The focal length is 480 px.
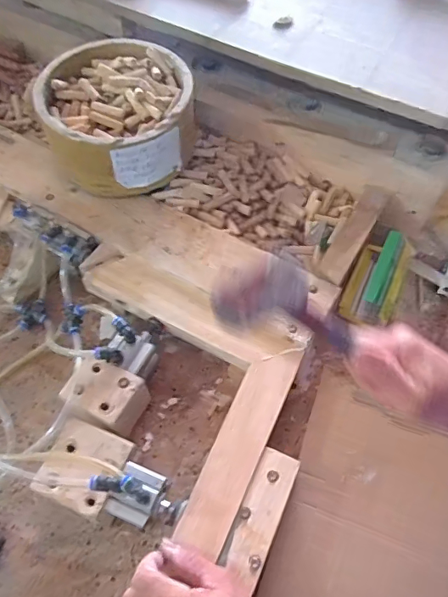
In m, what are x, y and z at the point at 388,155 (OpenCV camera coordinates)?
(0.233, -0.203, 0.681)

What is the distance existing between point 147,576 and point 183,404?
8.61 inches

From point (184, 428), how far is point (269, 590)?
0.20 m

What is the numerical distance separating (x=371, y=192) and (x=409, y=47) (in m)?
0.22

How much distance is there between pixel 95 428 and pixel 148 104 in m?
0.44

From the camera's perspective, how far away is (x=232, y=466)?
0.52 meters

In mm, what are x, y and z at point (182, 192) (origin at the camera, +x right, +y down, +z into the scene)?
(-61, -159, 714)

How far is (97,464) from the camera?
1.592ft

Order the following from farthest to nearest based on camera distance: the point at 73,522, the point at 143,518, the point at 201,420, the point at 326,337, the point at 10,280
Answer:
the point at 10,280 → the point at 201,420 → the point at 73,522 → the point at 143,518 → the point at 326,337

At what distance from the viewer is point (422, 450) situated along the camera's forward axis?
0.57 m

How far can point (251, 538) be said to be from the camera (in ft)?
1.60

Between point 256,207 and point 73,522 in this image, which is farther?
point 256,207

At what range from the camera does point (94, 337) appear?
0.66 metres

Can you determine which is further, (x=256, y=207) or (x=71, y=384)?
(x=256, y=207)

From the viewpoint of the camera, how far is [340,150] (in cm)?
69.6

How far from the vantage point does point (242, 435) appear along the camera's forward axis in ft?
1.77

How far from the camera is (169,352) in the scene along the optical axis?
64.5 centimetres

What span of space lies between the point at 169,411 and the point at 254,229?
29.8 centimetres

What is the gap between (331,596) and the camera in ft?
1.62

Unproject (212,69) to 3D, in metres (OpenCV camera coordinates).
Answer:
(-0.019, -0.373, 0.782)

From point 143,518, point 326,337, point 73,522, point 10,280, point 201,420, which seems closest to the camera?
point 326,337

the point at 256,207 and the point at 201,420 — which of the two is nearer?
the point at 201,420

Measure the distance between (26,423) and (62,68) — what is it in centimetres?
50.3
